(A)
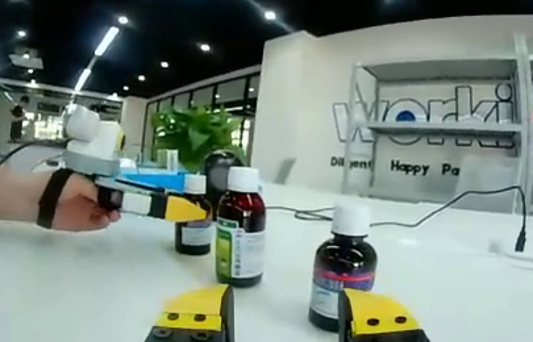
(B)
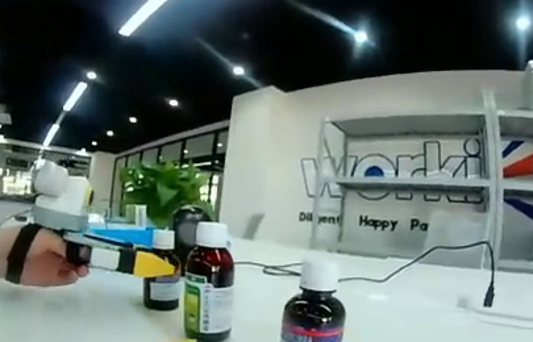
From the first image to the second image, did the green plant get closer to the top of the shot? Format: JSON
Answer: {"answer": "no"}
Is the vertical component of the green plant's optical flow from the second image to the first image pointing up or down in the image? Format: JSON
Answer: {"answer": "up"}
